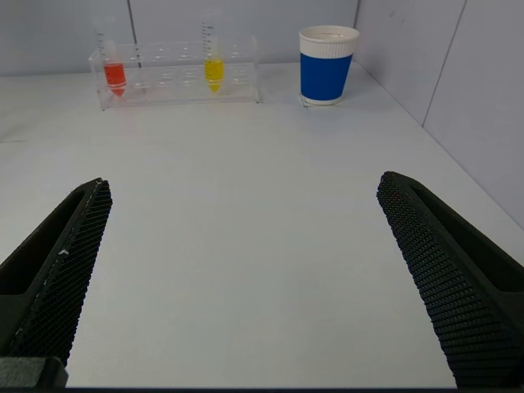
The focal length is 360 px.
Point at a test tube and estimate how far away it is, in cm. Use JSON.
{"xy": [215, 82], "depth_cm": 51.3}
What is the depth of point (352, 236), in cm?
29.7
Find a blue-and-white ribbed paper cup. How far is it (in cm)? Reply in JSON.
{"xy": [327, 41], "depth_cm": 44.0}
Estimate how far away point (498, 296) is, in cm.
6.9
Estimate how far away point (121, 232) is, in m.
0.32
